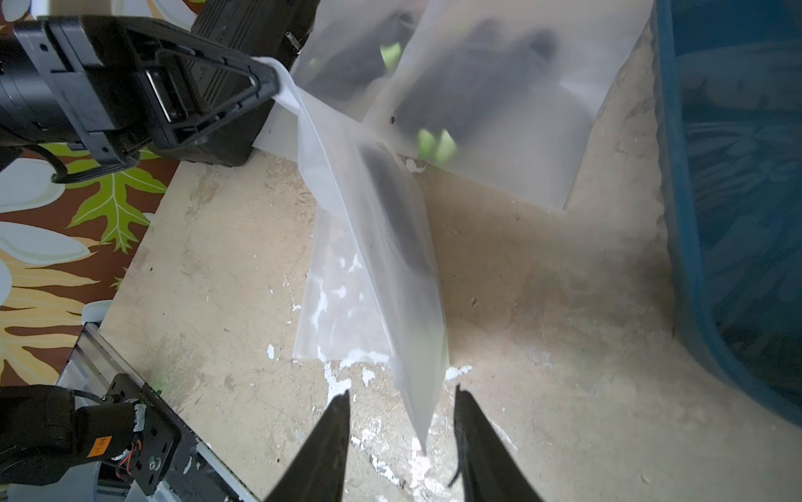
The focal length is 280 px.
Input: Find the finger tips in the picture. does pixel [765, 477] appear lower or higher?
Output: Lower.
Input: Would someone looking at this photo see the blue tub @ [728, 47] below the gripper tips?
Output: No.
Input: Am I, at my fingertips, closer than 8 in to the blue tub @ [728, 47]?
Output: No.
